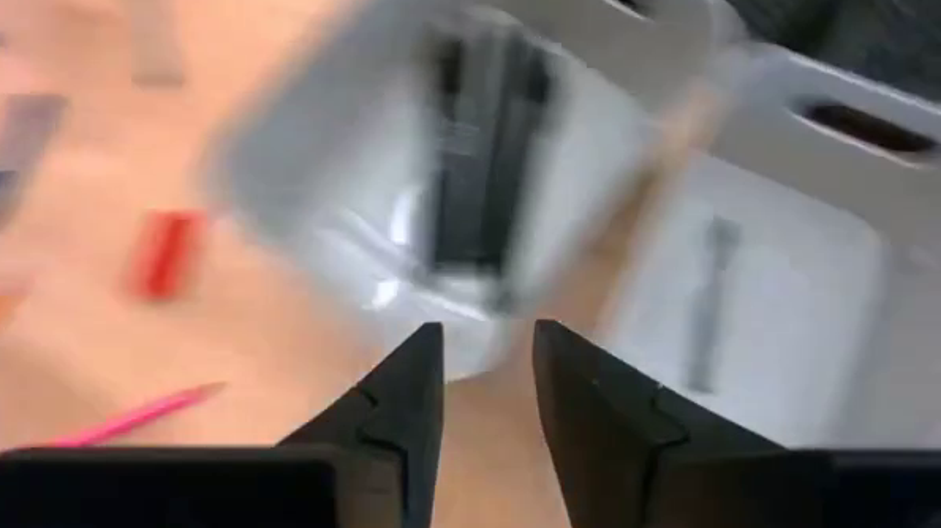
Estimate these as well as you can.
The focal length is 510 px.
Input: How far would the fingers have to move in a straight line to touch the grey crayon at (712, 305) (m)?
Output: 0.201 metres
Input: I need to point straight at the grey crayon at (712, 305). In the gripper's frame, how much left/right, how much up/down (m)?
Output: 0.131 metres to the right / 0.061 metres down
